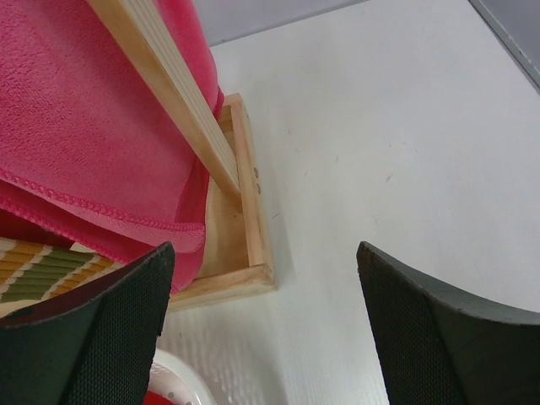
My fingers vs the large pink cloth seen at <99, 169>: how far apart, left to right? Left by 0.10 m
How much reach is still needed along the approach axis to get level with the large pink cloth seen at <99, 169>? Around 0.06 m
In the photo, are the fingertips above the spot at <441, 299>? Yes
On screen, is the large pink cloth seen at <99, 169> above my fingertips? Yes
